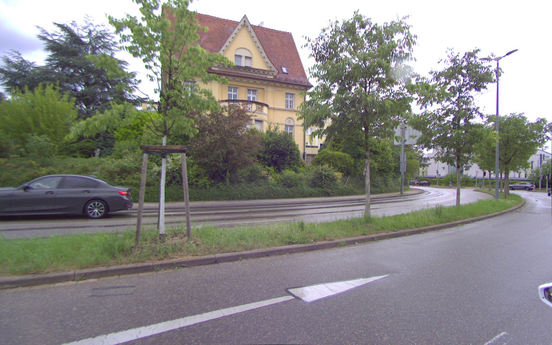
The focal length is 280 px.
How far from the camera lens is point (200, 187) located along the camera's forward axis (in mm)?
16084

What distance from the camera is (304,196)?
2036cm

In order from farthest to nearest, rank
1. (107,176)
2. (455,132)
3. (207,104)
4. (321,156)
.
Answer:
(321,156) > (107,176) > (455,132) > (207,104)

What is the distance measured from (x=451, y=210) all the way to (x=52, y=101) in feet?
71.2

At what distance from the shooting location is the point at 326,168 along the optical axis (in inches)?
881

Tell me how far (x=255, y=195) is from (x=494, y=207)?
1254cm

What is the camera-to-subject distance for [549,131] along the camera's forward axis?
18036mm

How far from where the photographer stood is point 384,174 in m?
30.6

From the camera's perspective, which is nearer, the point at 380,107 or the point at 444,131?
the point at 380,107

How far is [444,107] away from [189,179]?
42.1 ft

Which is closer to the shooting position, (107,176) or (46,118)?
(107,176)

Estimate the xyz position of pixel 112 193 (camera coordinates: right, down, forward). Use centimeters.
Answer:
(-568, 63, 973)

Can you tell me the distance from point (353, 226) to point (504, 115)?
711 inches

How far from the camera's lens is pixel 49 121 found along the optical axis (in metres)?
17.0

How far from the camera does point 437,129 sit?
1154 cm

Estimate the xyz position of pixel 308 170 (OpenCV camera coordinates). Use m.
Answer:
(2.73, -0.35, 25.37)

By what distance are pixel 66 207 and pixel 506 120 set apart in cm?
2481

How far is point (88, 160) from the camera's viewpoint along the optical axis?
16.5m

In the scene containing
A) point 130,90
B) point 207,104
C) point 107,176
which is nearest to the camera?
point 207,104

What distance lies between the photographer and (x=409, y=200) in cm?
1933

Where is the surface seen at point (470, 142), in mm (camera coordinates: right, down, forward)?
(7949, -1268, 11693)

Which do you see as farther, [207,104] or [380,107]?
[380,107]

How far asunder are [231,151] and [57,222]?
32.4 feet
